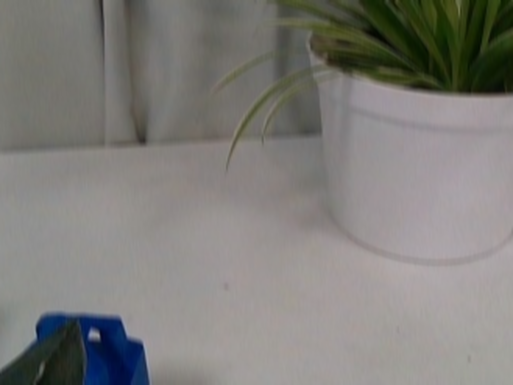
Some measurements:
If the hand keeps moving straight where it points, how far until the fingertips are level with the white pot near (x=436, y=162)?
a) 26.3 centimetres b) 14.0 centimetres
a) 26.3 centimetres
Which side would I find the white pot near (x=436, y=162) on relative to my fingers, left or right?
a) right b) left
a) right
